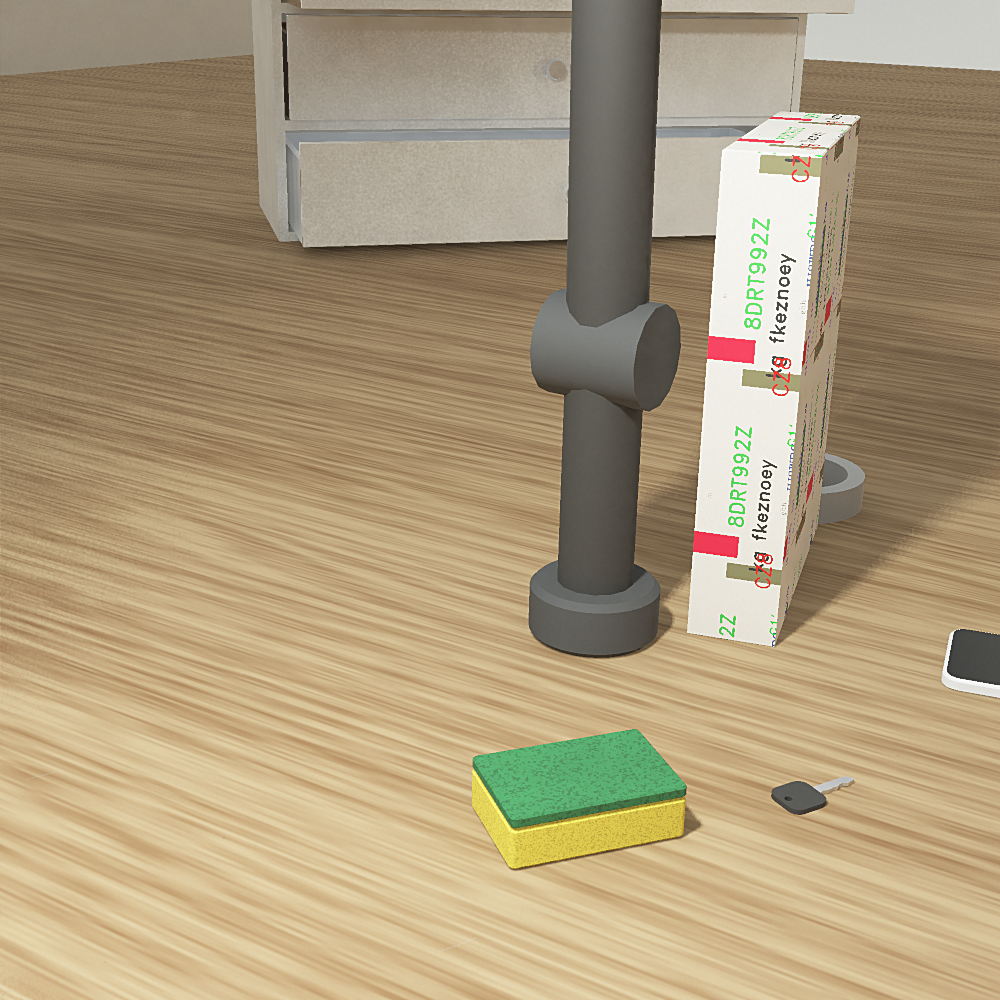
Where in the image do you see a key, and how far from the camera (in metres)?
(806,795), 0.727 metres

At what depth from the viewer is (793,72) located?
2.095m

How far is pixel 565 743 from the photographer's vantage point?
0.719 meters

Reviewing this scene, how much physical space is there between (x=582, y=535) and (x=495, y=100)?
1285 mm

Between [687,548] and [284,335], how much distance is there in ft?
2.187

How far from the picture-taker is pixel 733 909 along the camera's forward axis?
0.645 m

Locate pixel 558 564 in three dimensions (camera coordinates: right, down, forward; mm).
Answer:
(35, 39, 881)

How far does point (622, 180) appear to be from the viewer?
0.777 m

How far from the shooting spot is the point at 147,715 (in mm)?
794

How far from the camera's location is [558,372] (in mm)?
825

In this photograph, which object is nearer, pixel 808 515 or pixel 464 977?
pixel 464 977

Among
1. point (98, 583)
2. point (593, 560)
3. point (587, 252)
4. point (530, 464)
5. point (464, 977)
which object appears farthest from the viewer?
point (530, 464)

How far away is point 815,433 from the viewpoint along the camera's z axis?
3.134 ft

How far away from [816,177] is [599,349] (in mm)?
148

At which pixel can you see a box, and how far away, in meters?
(769, 368), 0.827 meters

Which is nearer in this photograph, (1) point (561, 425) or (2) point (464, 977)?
(2) point (464, 977)

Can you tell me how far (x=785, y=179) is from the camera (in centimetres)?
78.9

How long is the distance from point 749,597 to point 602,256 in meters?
0.230

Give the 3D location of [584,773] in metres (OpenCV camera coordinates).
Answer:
(0.040, 0.130, 0.694)
